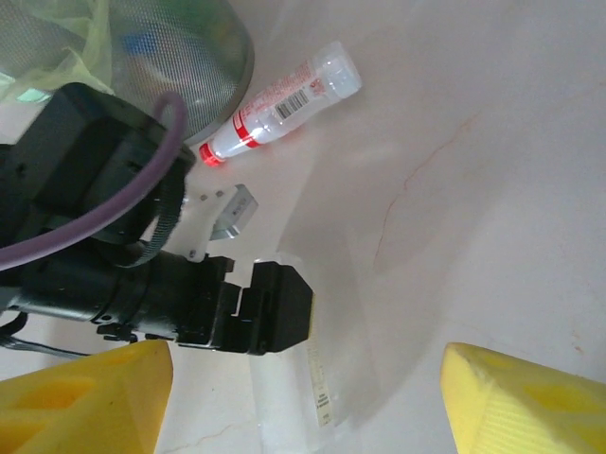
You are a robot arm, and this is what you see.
Question: What is the Euclidean distance between the point at (96,369) and the red-capped bottle seen at (285,98)? Reply in plain English.
Answer: Roughly 0.349 m.

Question: For my depth test, please say which of the bin seen at (181,58) and the point at (99,275) is the farther object. Reply in plain English.
Answer: Farther: the bin seen at (181,58)

Question: How much extra depth does the point at (446,392) have over the point at (566,380)? Reply in plain English.
Answer: It's 0.021 m farther away.

Question: Along the viewing direction, how far away is the red-capped bottle seen at (285,98)? Reply in plain English.
Answer: The depth is 0.384 m.

Question: Of the point at (96,369) and the point at (123,303), which has the smaller depth? Reply in plain English.
Answer: That would be the point at (96,369).

Question: Where along the depth axis is the point at (77,389), counting from the camera? Reply in plain English.
Answer: 0.072 m from the camera.

Question: Depth reading at the point at (298,158)? Reply in plain English.
Answer: Maybe 0.423 m.

